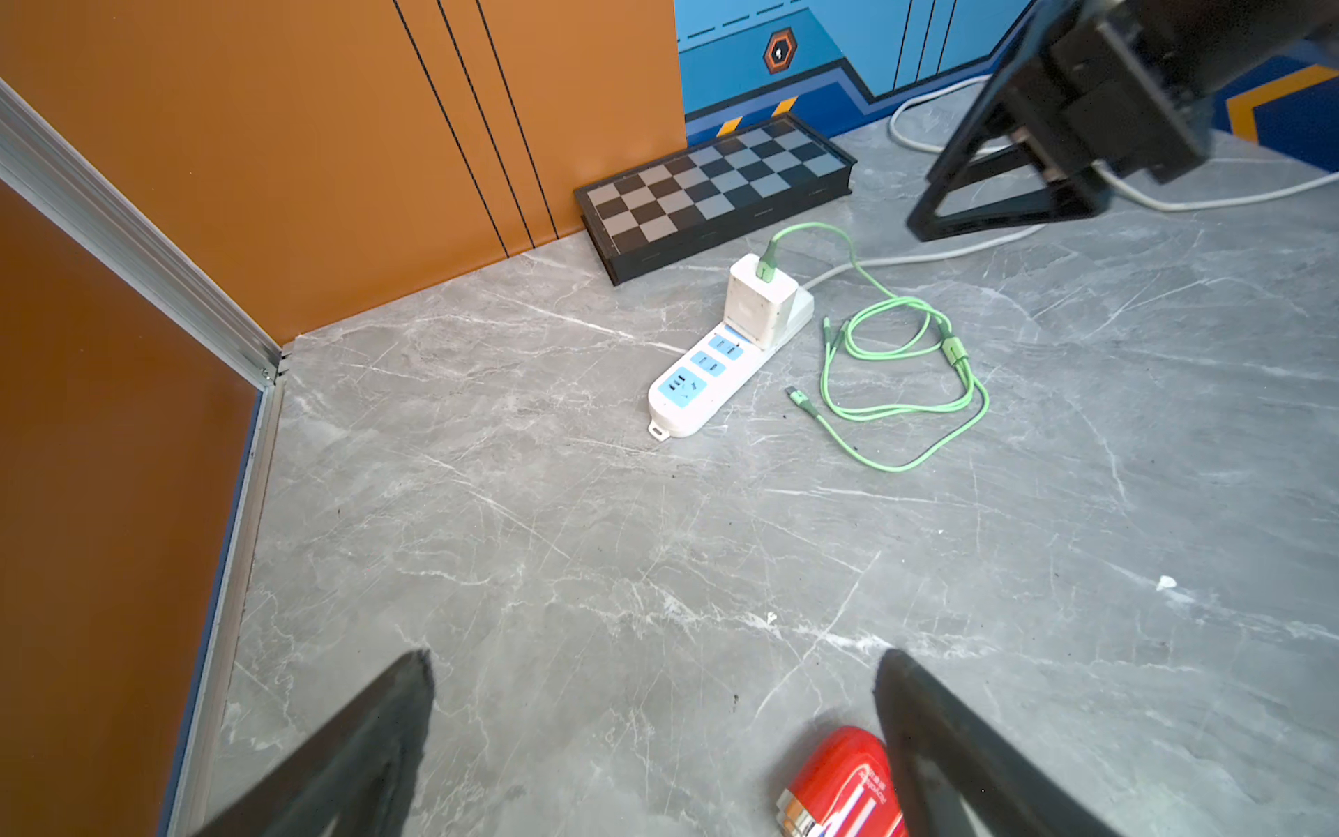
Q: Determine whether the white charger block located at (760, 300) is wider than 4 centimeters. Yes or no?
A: yes
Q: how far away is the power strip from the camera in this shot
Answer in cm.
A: 40.8
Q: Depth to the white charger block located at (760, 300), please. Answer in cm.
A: 38.6
